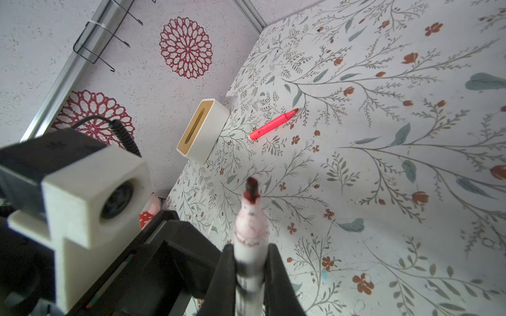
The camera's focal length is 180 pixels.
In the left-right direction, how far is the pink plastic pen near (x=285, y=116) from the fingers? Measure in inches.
2.7 in right, approximately.

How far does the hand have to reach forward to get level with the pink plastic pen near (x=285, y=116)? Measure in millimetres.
265 mm more.

